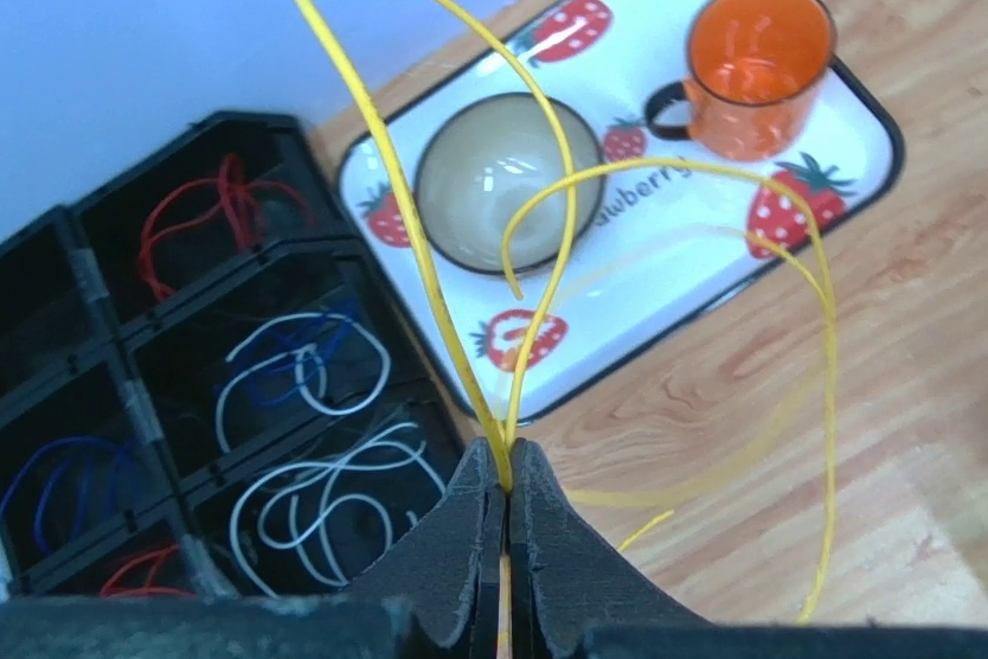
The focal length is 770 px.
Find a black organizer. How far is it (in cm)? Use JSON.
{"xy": [82, 359], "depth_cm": 53.1}
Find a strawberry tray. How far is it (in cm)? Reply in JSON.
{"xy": [603, 63], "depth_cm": 58.5}
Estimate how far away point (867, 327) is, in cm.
51.0
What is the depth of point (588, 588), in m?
0.080
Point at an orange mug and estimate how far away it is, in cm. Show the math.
Position in the image: (762, 30)
Edge pixels: (689, 38), (810, 109)
Size in the image = sqrt((810 - 689)**2 + (109 - 38)**2) = 140 px
Actual size ~ 8.8 cm
Depth = focal length * actual size / size in the image = 770 * 8.8 / 140 = 48.4 cm
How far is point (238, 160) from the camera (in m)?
0.597
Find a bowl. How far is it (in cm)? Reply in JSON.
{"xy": [487, 166], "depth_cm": 55.5}
